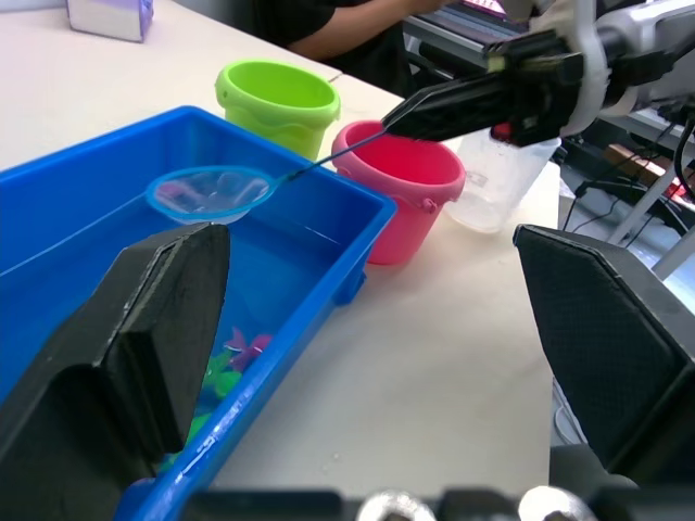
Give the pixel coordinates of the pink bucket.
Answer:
(403, 178)

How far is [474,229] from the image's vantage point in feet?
1.501

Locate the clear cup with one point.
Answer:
(495, 178)

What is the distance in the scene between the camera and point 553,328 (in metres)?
0.084

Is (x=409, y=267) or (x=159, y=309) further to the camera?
(x=409, y=267)

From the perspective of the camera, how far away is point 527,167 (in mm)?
425

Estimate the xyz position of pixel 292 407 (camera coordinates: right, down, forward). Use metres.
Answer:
(-0.029, 0.083, 0.244)

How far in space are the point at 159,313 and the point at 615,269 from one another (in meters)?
0.071

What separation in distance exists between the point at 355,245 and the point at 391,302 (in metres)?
0.086

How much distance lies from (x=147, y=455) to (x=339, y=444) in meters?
0.186

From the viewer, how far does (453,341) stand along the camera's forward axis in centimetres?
32.5

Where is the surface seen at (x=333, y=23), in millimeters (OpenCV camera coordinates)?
(-22, -513, 911)

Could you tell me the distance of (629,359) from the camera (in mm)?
63

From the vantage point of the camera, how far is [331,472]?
0.222 metres

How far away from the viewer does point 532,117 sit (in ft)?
0.768

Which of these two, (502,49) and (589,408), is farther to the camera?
(502,49)

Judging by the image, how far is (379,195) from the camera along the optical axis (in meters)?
0.311

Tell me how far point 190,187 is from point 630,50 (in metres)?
0.266
